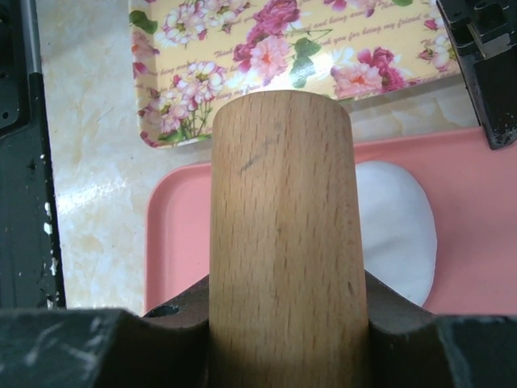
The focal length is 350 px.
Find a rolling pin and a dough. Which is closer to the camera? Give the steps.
Rolling pin: pixel (284, 202), depth ≈ 7.2 cm
Dough: pixel (397, 229), depth ≈ 20.2 cm
Comparison: 7.2 < 20.2
Closer to the camera: rolling pin
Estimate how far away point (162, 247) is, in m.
0.25
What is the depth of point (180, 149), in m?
0.27
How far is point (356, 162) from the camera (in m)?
0.23
